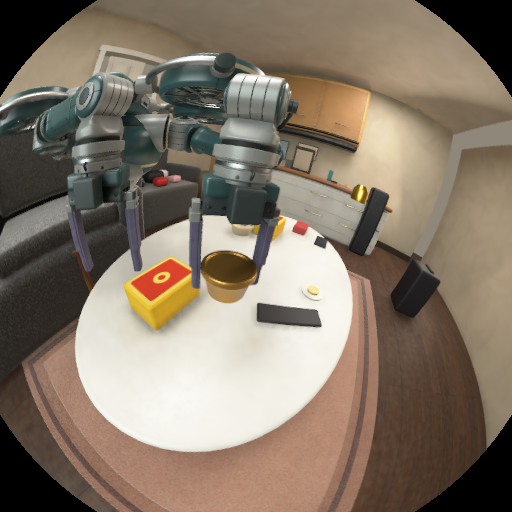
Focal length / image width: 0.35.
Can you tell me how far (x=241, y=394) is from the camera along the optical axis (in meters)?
0.296

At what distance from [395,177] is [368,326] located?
2605 millimetres

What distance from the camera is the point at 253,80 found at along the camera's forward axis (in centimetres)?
10.9

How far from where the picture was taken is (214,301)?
505 millimetres

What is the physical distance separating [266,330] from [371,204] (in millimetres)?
2131

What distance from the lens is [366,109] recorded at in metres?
1.744

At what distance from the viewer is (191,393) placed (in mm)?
273

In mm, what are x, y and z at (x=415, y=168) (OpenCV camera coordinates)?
(2664, -1461, 1941)

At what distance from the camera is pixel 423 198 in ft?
6.764

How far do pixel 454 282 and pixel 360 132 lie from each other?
2.720 metres

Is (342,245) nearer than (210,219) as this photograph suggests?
No

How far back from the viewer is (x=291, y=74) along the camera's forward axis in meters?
2.080

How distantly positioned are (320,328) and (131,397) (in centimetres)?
51.9

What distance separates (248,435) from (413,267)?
177.8cm

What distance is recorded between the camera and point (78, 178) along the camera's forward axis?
115 millimetres

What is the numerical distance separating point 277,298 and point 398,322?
1.415 meters

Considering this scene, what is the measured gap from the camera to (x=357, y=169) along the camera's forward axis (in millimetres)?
2459

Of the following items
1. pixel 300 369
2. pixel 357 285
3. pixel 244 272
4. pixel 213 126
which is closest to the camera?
pixel 244 272

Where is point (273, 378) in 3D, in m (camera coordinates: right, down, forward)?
(0.039, 0.273, 0.340)

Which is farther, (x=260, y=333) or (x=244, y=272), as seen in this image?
(x=260, y=333)

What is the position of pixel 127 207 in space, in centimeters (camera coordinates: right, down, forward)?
(-15.5, -5.9, 17.6)

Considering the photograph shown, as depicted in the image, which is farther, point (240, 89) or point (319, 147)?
point (319, 147)

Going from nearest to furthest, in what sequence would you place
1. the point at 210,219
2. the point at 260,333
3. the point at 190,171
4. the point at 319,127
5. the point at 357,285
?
1. the point at 260,333
2. the point at 210,219
3. the point at 357,285
4. the point at 190,171
5. the point at 319,127
